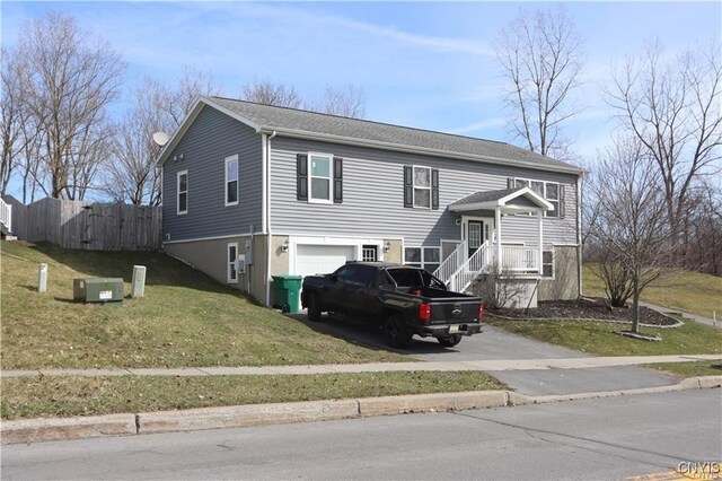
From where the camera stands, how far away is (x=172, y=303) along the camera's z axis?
613 inches

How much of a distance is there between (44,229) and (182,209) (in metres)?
6.43

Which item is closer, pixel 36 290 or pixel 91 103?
pixel 36 290

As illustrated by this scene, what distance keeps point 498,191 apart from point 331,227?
7.10 metres

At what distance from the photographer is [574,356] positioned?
53.7ft

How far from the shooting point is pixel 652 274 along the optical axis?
809 inches

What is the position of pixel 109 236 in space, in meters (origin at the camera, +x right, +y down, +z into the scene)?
(-10.41, -0.16, 26.39)

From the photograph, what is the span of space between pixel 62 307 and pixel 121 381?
4.58 meters

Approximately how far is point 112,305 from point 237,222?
26.4 ft

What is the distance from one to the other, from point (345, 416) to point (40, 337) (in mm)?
5833

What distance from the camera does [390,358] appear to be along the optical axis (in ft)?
44.2

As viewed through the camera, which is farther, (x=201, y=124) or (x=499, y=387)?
(x=201, y=124)

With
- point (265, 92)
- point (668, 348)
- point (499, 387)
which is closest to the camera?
point (499, 387)

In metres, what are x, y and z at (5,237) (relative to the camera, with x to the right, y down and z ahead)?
(-13.62, -0.11, 24.34)

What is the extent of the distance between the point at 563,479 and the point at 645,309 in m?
22.5

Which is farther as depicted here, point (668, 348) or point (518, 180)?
point (518, 180)

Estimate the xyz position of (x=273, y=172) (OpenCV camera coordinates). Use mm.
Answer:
(-2735, -2135, 19906)

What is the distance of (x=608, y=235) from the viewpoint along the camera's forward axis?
20891mm

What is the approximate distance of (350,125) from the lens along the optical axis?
2408 cm

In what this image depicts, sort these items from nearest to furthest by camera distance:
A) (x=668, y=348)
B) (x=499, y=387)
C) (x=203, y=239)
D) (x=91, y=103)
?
(x=499, y=387) → (x=668, y=348) → (x=203, y=239) → (x=91, y=103)

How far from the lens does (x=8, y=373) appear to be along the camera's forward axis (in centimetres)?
917

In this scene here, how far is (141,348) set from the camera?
11328mm

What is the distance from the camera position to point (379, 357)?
1347cm
